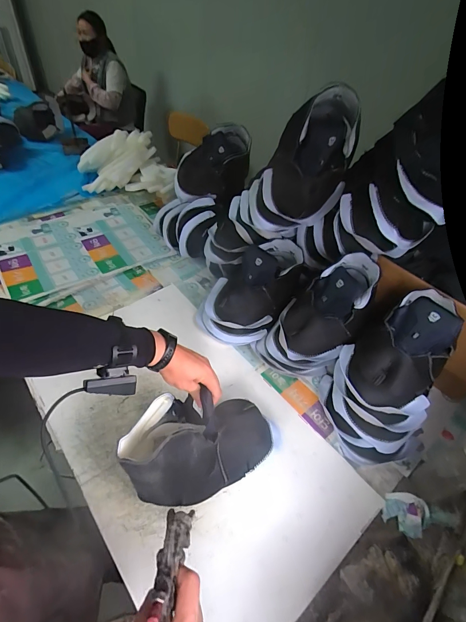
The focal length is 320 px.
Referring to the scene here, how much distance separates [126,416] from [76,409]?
0.358 ft

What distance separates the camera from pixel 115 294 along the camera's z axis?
1027 mm

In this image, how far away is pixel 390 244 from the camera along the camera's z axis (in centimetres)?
75.5

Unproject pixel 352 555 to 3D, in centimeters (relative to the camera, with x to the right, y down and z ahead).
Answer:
(22.1, 45.1, 59.2)

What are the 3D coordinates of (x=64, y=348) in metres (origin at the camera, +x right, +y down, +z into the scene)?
(-0.216, 0.048, 0.411)

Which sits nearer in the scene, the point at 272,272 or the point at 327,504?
the point at 327,504

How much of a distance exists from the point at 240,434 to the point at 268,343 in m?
0.334

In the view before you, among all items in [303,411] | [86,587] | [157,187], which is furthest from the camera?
[157,187]

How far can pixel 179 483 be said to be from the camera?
54.8 centimetres

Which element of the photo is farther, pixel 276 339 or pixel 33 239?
pixel 33 239

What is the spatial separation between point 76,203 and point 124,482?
118.7 centimetres

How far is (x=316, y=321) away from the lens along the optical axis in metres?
0.787

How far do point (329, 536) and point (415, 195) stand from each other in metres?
0.687

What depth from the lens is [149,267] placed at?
1.136 metres

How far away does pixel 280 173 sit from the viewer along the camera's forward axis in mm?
812

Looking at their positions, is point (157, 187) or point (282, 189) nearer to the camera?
point (282, 189)

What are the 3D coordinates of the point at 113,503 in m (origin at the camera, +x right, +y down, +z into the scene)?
(-0.228, 0.367, 0.613)

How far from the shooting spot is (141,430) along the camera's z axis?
588mm

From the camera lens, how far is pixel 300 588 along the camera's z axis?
0.551 meters

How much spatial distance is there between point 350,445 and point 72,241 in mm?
1140

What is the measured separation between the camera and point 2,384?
151.7cm

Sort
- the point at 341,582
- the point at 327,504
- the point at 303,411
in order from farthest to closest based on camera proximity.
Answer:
the point at 303,411, the point at 327,504, the point at 341,582

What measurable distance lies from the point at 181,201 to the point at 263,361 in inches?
27.81
